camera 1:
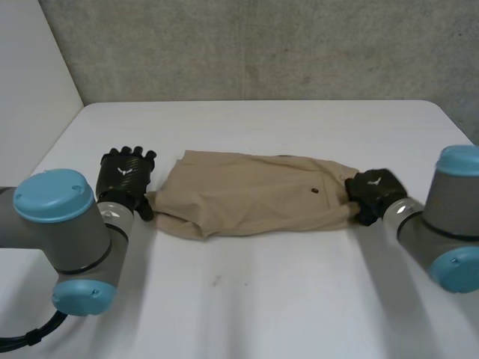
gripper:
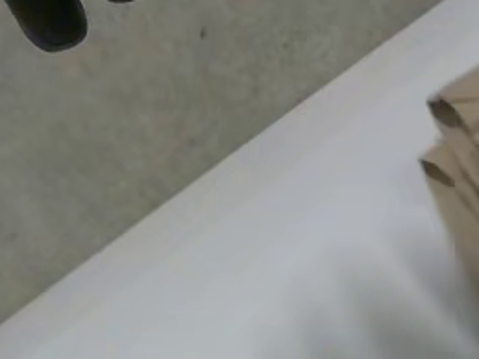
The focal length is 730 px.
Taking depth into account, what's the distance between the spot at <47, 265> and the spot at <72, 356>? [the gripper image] 20.7 cm.
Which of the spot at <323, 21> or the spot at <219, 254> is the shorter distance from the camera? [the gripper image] The spot at <219, 254>.
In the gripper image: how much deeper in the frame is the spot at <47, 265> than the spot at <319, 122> 11.7 cm.
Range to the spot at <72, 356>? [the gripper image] 48.1 cm.
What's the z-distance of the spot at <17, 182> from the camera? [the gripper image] 65.4 cm.
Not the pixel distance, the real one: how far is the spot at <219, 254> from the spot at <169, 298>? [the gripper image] 4.1 cm.
